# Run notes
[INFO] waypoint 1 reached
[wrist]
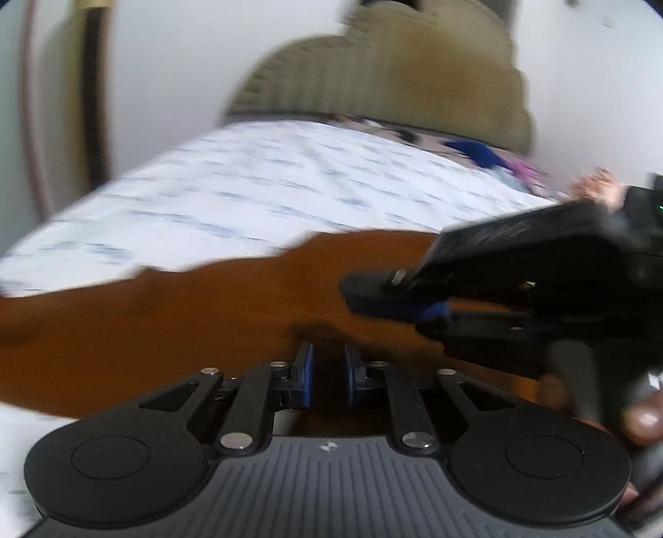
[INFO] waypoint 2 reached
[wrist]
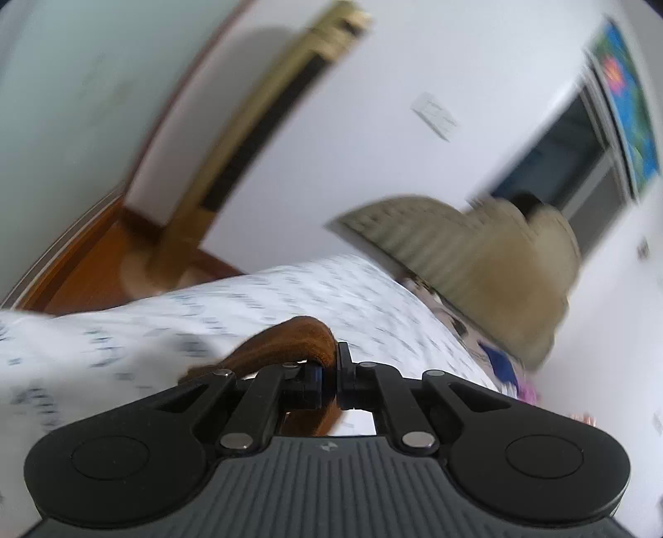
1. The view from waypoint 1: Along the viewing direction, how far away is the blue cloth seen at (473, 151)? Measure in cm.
105.2 centimetres
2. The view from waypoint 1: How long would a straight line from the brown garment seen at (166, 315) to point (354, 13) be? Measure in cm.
125.4 centimetres
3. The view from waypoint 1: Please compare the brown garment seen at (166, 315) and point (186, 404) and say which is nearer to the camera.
point (186, 404)
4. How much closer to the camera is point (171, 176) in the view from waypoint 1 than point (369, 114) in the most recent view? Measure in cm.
57.1 centimetres
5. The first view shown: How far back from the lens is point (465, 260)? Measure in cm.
10.0 centimetres
